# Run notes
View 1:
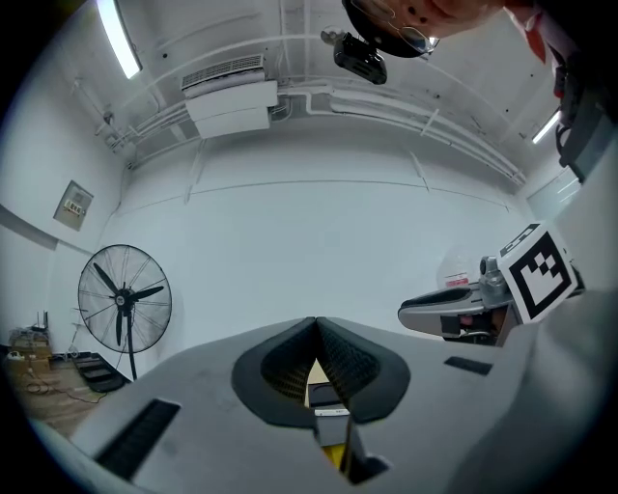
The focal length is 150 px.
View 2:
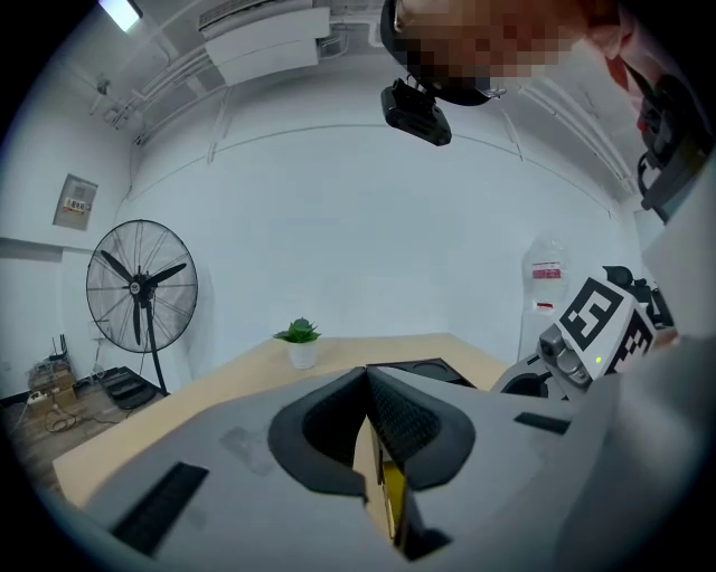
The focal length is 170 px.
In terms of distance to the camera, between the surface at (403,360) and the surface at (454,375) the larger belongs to the surface at (403,360).
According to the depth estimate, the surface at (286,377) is 0.45 meters from the camera.
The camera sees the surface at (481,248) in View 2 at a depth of 0.89 meters.
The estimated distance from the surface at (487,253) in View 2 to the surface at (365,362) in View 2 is 0.96 meters.
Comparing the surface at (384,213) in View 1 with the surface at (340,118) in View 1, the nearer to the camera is the surface at (384,213) in View 1.
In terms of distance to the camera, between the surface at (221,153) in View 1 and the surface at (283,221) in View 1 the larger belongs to the surface at (221,153) in View 1.
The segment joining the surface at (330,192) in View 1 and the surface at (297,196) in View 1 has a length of 0.29 meters.
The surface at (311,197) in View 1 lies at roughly 1.21 meters from the camera.
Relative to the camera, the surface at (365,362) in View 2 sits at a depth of 0.57 meters.
